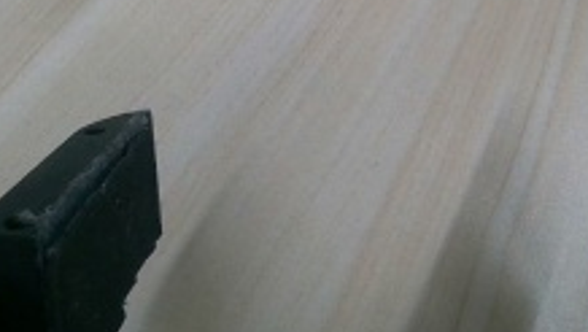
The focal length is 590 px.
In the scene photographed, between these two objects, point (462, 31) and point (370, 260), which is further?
point (462, 31)

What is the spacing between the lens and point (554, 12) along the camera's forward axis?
0.479 ft

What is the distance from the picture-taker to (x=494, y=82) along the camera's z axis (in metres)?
0.138

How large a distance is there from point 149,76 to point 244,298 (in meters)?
0.054

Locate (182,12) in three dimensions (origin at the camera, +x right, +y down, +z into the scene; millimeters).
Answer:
(-27, -37, 141)

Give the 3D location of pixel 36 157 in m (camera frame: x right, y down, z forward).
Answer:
(-0.054, -0.002, 0.127)

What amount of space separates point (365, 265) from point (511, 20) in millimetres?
74

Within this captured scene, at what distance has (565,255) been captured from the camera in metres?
0.124

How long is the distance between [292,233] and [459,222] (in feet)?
0.118

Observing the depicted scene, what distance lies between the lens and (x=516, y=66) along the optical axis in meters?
0.140

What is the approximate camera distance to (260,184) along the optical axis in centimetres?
12.7

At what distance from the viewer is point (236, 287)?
12.0cm

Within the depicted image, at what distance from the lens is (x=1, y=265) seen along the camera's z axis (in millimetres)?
65

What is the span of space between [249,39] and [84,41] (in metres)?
0.038

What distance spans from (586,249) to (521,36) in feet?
0.178

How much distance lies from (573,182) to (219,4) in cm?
9.3

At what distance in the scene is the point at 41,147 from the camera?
0.128 metres

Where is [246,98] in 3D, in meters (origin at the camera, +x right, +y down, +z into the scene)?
(-0.011, -0.016, 0.134)

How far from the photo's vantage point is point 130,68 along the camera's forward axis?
135 millimetres
